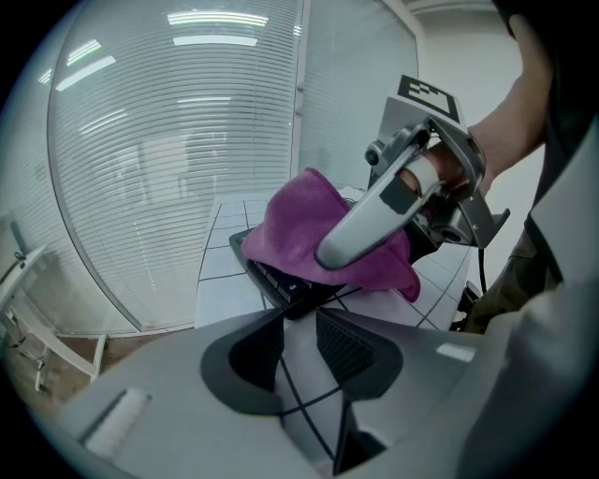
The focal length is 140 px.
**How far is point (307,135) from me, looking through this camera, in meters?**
Around 0.538 meters.

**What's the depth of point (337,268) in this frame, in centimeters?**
The depth is 11.0 centimeters.

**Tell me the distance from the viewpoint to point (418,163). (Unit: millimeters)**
Its depth is about 89 millimeters.

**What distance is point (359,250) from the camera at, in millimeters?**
About 101 millimeters.

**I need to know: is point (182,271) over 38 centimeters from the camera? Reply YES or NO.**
YES.

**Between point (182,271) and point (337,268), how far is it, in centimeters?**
Straight line: 76.6 centimeters.

